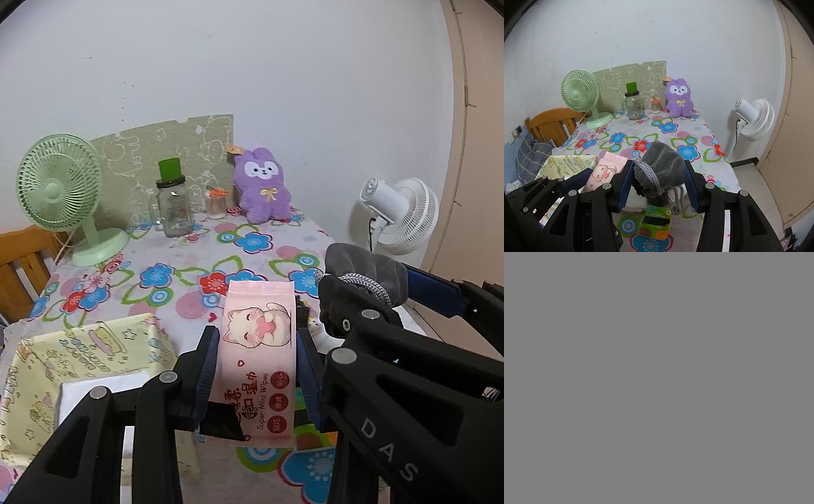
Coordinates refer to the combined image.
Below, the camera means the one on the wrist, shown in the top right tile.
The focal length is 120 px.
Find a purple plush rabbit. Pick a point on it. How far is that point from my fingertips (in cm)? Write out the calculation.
Where the fingertips would meet: at (659, 165), depth ≈ 12.9 cm
Purple plush rabbit: at (678, 99), depth ≈ 56.9 cm
Forward = object depth - fingertip depth = 56.9 - 12.9 = 44.0 cm
Right of the fingertips ≈ 10.3 cm
Down from the fingertips ≈ -20.2 cm
Distance = √(forward² + right² + down²) = √(44.0² + 10.3² + (-20.2)²) = 49.5 cm
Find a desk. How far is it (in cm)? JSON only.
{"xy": [639, 131], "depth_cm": 51.3}
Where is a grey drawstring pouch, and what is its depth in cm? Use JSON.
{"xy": [661, 171], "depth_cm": 10.9}
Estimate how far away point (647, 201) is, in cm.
23.4
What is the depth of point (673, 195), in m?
0.241
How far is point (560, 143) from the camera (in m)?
0.837
